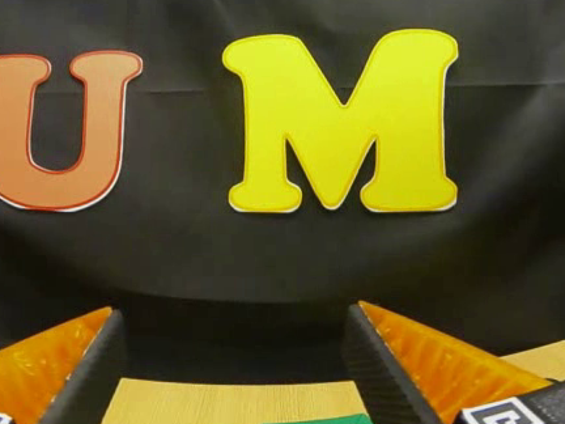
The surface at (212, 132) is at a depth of 55 cm.
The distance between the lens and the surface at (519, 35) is 49 cm.
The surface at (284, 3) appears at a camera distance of 50 cm.
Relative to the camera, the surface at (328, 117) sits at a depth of 54 cm.
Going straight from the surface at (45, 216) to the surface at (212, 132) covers 29 cm.
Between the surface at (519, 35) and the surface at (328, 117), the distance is 32 cm.
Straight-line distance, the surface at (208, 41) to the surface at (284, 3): 12 cm.
